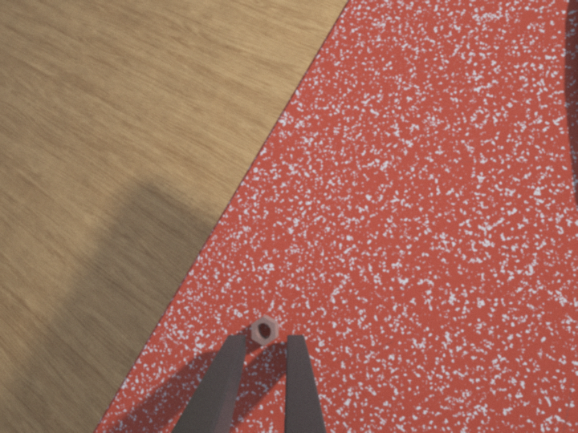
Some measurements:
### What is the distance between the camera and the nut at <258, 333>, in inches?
4.9 inches

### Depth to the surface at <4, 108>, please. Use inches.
45.3 inches

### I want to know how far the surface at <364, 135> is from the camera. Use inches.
5.2 inches

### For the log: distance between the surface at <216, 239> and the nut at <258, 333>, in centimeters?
4.4 centimeters

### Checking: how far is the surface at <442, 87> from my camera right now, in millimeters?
126 millimeters

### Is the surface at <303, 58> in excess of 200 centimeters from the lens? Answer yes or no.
no

